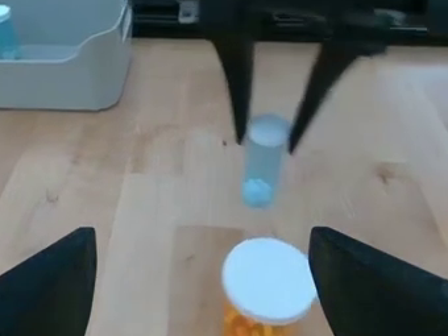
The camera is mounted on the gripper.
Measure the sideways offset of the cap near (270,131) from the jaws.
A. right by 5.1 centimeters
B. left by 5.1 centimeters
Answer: A
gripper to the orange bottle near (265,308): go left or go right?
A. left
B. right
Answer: B
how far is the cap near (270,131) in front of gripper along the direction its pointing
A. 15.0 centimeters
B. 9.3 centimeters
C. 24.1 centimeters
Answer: A
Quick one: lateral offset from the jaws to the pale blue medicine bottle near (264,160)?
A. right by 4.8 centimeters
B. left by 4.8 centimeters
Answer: A
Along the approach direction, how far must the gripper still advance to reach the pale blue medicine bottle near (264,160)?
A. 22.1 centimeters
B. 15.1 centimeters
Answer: B
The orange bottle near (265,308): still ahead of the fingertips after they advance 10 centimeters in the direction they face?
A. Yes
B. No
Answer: B
